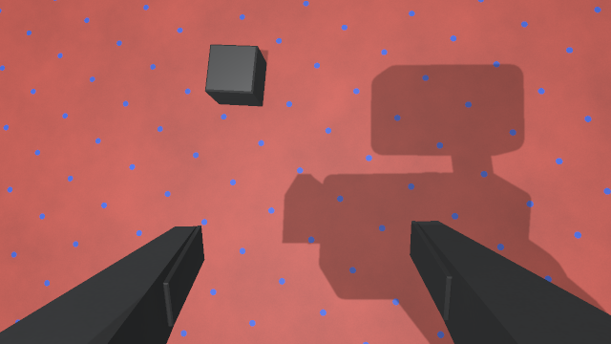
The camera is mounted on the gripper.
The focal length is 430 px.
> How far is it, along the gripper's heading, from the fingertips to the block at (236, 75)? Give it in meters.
Close to 0.185 m.
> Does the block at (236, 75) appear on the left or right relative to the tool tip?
That's left.
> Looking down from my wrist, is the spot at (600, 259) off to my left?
No
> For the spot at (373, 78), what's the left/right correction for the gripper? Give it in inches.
About 2.0 in to the right, I think.
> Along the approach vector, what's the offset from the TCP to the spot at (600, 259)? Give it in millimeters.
Around 141 mm forward.
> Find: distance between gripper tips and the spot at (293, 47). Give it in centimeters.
roughly 23.2 cm
